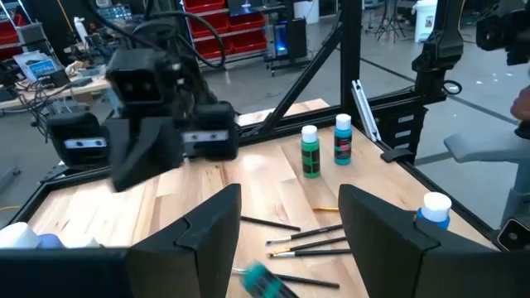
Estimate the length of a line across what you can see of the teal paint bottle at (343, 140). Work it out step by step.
Physical span ≈ 10.3 cm
Edges: (343, 113), (343, 165)
Span in pixels = 165 - 113 = 52 px
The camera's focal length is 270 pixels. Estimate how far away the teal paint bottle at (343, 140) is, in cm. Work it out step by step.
Depth = focal length · physical span / span in pixels = 270 · 10.3 / 52 = 53.5 cm
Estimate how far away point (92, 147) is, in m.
0.280
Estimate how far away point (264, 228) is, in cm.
42.4
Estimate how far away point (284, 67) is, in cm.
400.3
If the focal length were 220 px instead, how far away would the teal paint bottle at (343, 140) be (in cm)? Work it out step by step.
Depth = focal length · physical span / span in pixels = 220 · 10.3 / 52 = 43.6 cm
